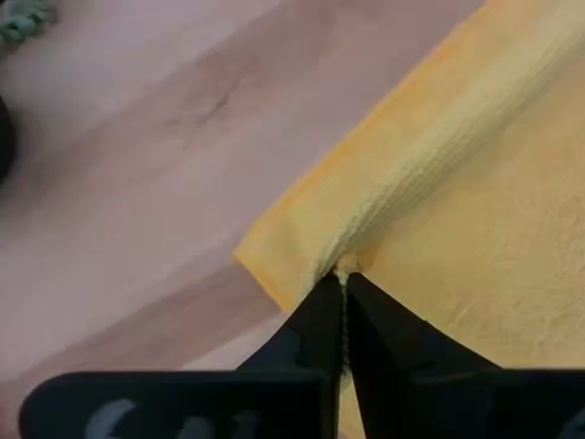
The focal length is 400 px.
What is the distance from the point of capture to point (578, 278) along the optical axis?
0.15 m

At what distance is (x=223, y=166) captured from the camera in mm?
191

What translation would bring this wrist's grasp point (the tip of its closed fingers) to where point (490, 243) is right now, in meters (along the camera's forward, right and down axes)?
(0.052, 0.069, -0.010)

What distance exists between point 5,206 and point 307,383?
24.1 centimetres

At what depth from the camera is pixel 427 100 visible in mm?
170

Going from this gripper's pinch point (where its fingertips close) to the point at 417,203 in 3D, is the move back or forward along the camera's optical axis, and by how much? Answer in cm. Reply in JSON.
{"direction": "forward", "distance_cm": 5.8}

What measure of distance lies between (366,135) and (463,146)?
4.1 centimetres

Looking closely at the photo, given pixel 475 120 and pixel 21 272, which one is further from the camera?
pixel 21 272

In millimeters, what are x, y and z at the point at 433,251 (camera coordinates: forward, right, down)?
(164, 59, 14)

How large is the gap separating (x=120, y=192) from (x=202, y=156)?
4.8 centimetres

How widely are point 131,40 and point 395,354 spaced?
0.21m

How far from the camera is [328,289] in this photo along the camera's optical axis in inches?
3.67

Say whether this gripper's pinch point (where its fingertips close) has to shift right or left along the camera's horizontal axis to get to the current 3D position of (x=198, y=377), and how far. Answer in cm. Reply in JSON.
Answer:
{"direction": "left", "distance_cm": 2.2}

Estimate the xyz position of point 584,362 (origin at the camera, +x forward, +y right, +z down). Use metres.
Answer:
(0.152, 0.117, 0.057)

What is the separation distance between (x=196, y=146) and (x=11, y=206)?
0.363 ft

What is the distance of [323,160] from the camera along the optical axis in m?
0.18

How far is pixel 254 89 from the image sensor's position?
0.19 m

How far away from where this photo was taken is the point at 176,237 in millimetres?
194

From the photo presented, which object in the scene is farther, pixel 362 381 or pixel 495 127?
pixel 495 127

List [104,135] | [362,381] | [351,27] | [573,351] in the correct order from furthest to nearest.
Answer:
[104,135] > [351,27] > [573,351] > [362,381]

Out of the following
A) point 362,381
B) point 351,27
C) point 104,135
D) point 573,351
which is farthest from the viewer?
point 104,135

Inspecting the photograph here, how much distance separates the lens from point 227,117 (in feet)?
0.63

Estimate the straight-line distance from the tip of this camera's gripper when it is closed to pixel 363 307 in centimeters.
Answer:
2.7

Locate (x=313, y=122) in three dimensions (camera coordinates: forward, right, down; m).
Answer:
(0.183, 0.010, -0.045)

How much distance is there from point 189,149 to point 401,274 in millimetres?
116

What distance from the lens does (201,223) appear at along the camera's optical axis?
191mm

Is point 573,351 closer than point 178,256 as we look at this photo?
Yes
